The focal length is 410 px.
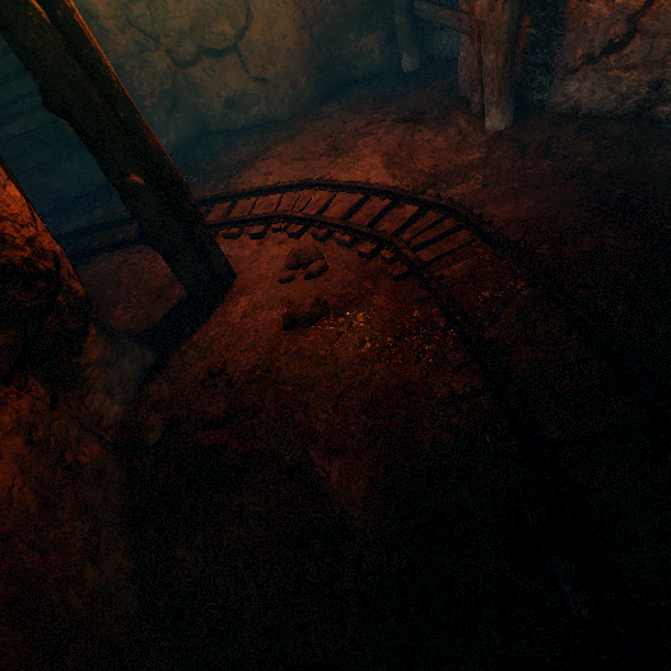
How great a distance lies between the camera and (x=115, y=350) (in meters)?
3.71

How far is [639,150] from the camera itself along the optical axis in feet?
13.6

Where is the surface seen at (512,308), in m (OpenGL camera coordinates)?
(1.36, 0.21, -3.14)

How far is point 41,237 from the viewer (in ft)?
9.14

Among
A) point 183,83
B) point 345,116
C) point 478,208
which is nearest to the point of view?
point 478,208

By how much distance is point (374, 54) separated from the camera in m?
7.72

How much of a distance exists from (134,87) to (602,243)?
7946mm

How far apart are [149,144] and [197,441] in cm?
253

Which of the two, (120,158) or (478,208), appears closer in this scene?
(120,158)

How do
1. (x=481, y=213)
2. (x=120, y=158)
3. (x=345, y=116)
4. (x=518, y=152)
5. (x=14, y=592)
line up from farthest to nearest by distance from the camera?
(x=345, y=116), (x=518, y=152), (x=481, y=213), (x=120, y=158), (x=14, y=592)

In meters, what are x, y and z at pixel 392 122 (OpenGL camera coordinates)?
(0.83, 3.08, -5.87)

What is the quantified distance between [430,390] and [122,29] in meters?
7.72

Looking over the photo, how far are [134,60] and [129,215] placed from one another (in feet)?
9.78

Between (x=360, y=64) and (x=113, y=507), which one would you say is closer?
(x=113, y=507)

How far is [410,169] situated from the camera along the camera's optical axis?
5.10 metres

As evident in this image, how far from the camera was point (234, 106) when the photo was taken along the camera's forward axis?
7783 millimetres

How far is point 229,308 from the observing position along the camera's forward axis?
434cm

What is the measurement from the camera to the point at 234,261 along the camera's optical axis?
482 centimetres

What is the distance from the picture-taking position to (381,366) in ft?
10.6

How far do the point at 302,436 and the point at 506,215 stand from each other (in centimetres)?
287

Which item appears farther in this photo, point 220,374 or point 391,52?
point 391,52

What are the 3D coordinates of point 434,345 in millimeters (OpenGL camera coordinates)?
(778, -79, -3202)

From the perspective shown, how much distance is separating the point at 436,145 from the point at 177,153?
5525 millimetres
